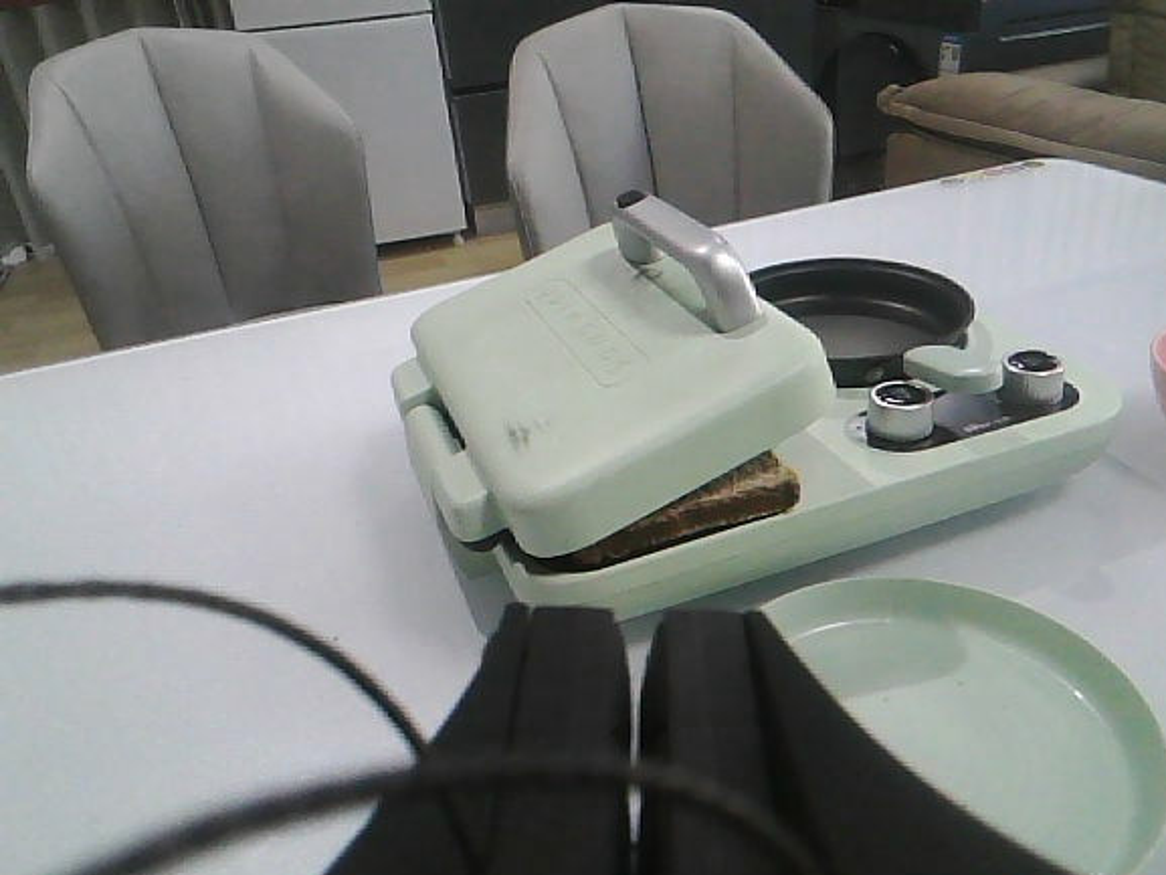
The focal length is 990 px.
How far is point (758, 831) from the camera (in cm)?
7.7
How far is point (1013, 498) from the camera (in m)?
0.565
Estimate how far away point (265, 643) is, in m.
0.501
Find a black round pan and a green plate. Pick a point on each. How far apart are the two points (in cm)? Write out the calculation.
Black round pan: pixel (869, 308), depth: about 67.6 cm
Green plate: pixel (995, 702), depth: about 42.5 cm
Difference in the image plane: about 20.2 cm
Depth difference = 67.6 - 42.5 = 25.1 cm
Distance = sqrt(difference in the image plane^2 + depth difference^2) = sqrt(20.2^2 + 25.1^2) = 32.2 cm
